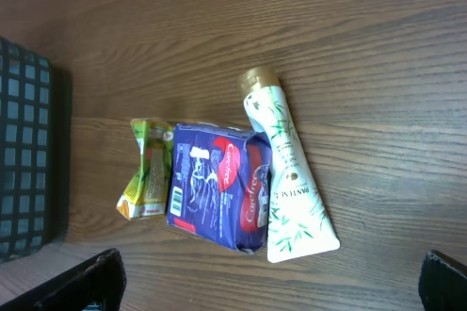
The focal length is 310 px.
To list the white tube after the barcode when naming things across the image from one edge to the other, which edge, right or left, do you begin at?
left

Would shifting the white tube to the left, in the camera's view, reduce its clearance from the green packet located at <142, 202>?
yes

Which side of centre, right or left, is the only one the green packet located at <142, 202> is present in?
left

